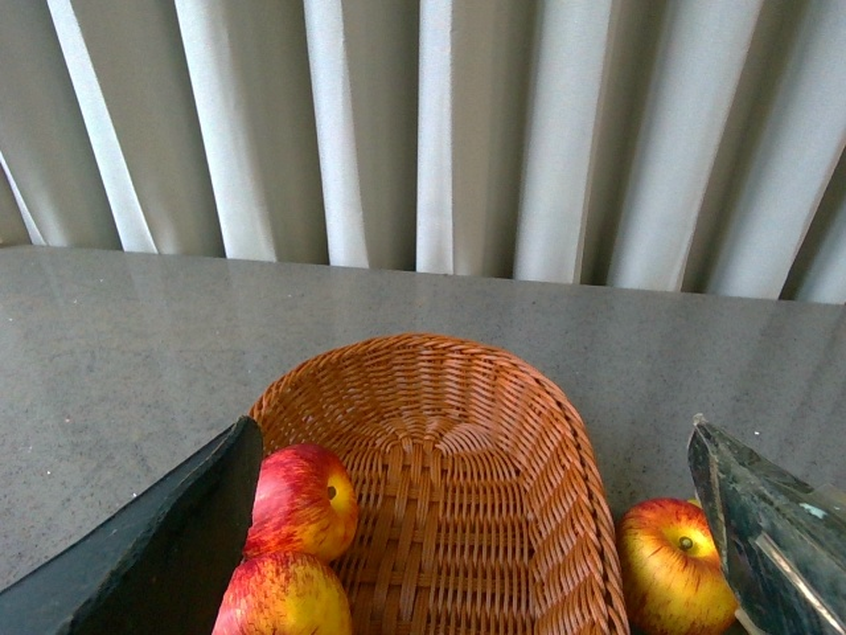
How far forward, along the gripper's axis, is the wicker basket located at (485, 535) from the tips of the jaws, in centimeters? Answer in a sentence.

The fingertips would come level with the wicker basket located at (485, 535) after a forward move of 15 centimeters.

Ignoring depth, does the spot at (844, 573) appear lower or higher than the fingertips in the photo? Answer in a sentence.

In the photo, the spot at (844, 573) appears lower than the fingertips.

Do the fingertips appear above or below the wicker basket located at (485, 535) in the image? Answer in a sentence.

The fingertips appear above the wicker basket located at (485, 535) in the image.

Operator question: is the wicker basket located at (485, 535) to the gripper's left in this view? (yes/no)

no

